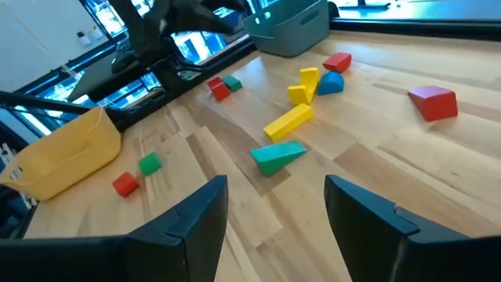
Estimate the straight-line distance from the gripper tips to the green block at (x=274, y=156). Roughly 8 in.
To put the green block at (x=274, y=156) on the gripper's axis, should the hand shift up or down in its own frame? Down.
